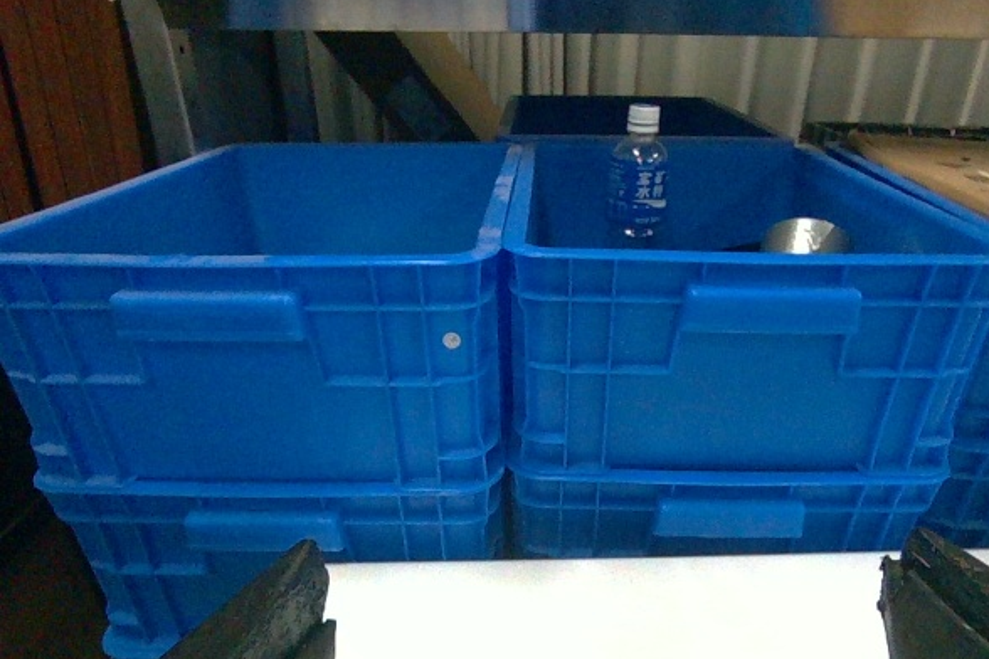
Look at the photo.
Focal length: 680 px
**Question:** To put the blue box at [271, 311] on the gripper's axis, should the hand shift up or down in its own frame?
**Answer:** down

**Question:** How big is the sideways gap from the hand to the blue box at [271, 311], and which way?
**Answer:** 159 mm to the left

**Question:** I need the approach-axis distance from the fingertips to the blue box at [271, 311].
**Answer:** 273 mm

